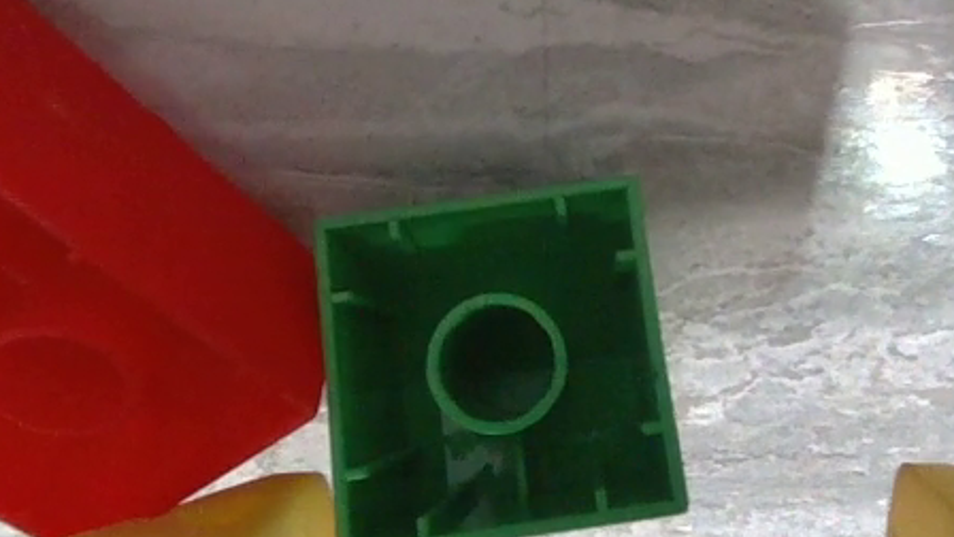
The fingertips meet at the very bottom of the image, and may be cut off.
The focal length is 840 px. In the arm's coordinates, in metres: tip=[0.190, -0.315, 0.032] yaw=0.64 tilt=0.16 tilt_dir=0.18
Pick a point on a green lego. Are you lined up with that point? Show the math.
Green lego: at (497, 395)
Spot straight below the gripper: (587, 396)
Error right in the picture: about -0.012 m
Error up in the picture: about 0.011 m
Picture right, in the arm's axes = (cos(yaw), sin(yaw)) = (cos(0.64), sin(0.64)) = (0.802, 0.597)
Picture up, in the arm's axes = (-sin(yaw), cos(yaw)) = (-0.597, 0.802)
Move = error right * picture right + error up * picture up = -0.012 * (0.802, 0.597) + 0.011 * (-0.597, 0.802) = (-0.016, 0.002) m
Goal = tip + move = (0.190, -0.315) + (-0.016, 0.002) = (0.174, -0.313) m
Distance to move = sqrt((-0.016)^2 + 0.002^2) = 0.016 m
Lined up (within 0.02 m)? 0.016 < 0.02, so yes
